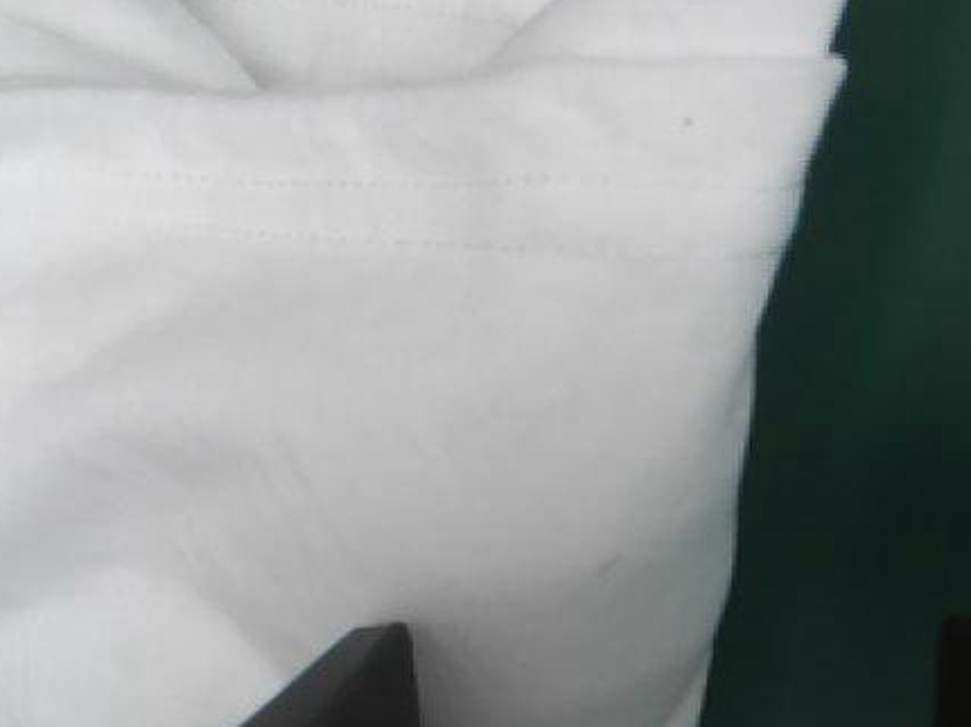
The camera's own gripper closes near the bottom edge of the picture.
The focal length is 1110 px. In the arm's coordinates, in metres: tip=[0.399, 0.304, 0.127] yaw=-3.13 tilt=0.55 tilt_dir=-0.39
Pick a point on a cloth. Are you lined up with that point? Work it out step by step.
Cloth: pixel (360, 240)
Where the gripper would land: (797, 602)
Error right in the picture ~ -0.041 m
Error up in the picture ~ 0.048 m
Picture right, in the arm's axes = (cos(yaw), sin(yaw)) = (cos(-3.13), sin(-3.13)) = (-1.000, -0.012)
Picture up, in the arm's axes = (-sin(yaw), cos(yaw)) = (0.012, -1.000)
Move = error right * picture right + error up * picture up = -0.041 * (-1.000, -0.012) + 0.048 * (0.012, -1.000) = (0.042, -0.048) m
Target = tip + move = (0.399, 0.304) + (0.042, -0.048) = (0.441, 0.256) m
Distance to move = sqrt(0.042**2 + (-0.048)**2) = 0.064 m
Lined up (within 0.02 m)? 0.064 >= 0.02, so no
